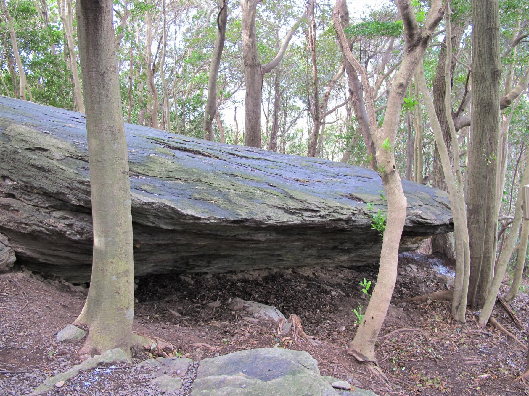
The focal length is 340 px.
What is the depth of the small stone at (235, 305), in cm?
469.9
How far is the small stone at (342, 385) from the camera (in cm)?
264.1
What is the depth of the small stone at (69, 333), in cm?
270.9
